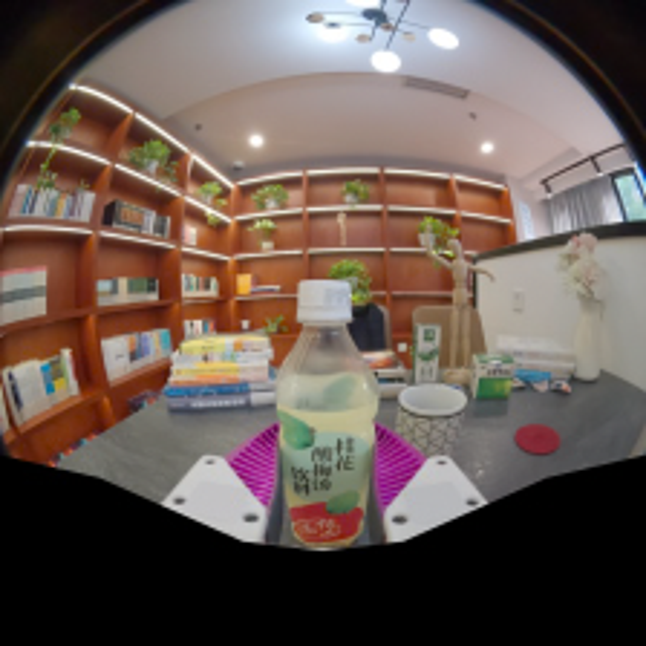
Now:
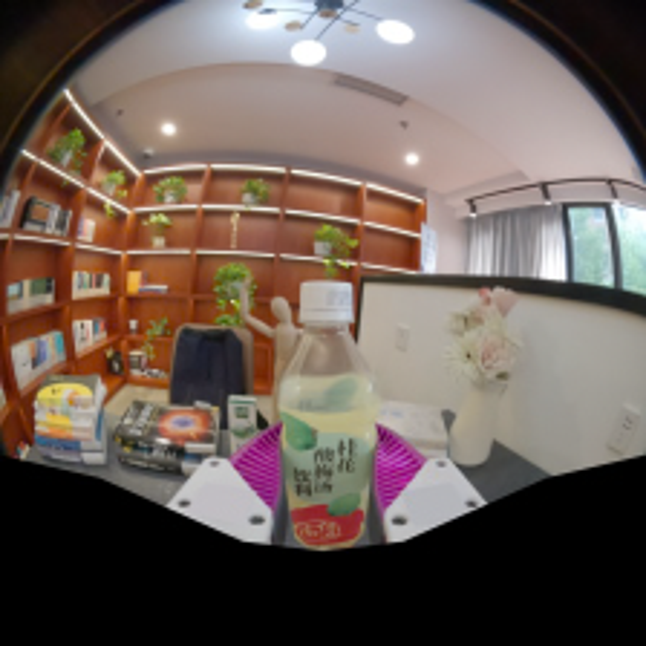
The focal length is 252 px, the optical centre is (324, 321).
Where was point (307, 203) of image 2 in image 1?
[405, 198]
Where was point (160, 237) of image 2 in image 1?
[267, 241]
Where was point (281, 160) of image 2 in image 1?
[372, 160]
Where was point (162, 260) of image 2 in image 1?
[273, 262]
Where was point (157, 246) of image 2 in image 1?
[266, 249]
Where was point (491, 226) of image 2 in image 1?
[565, 204]
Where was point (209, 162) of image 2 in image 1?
[304, 169]
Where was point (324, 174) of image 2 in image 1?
[415, 170]
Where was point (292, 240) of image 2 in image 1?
[398, 234]
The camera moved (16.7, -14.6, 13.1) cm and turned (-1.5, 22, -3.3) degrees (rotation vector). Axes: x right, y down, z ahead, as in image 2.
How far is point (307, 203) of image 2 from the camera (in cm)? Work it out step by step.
Same point in image 1: (405, 198)
Lens distortion: too large to triangulate
Depth ≈ 237.9 cm
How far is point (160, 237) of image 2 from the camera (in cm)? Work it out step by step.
Same point in image 1: (267, 241)
Lens distortion: too large to triangulate
Depth ≈ 197.5 cm
